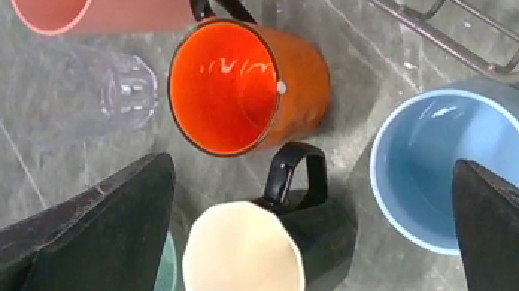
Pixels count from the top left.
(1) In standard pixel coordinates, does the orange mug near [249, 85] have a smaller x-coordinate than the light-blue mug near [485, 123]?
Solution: Yes.
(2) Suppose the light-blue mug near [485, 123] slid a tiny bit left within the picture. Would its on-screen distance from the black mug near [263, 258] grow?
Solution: No.
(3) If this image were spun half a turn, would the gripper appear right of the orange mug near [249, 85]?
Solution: No.
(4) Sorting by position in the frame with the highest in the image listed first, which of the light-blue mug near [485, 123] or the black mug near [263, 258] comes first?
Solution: The light-blue mug.
